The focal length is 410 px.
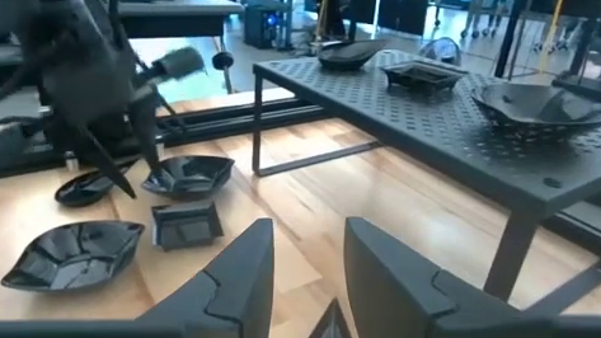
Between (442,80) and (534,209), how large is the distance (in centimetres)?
19.1

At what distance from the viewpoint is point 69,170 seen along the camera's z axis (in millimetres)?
476

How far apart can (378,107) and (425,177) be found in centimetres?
22.4

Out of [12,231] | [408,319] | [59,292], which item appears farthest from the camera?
[12,231]

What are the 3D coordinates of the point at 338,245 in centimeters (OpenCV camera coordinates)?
(3.5, 7.3, 39.5)

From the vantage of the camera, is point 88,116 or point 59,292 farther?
point 59,292

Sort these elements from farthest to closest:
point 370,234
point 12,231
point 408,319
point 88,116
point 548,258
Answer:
point 548,258 > point 12,231 > point 88,116 > point 370,234 > point 408,319

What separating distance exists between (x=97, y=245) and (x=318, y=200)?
232mm

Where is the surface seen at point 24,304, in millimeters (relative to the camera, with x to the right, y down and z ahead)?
(-209, 103, 299)

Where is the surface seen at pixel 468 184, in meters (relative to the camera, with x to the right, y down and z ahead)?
(0.101, 0.010, 0.257)

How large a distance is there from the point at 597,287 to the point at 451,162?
0.726 feet

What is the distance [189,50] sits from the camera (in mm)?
338

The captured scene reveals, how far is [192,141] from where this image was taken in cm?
57.2

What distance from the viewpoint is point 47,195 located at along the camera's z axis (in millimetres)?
432

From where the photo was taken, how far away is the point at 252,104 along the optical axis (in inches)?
26.83

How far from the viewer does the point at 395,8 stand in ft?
13.653

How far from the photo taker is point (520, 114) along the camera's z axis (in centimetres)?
30.4

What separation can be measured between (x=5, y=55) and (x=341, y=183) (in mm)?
659

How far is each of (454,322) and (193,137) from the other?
21.45 inches

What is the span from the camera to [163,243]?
1.201 ft

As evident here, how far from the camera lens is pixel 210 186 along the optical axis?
435 mm

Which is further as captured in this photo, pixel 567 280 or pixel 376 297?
pixel 567 280

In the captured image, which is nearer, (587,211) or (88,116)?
(88,116)
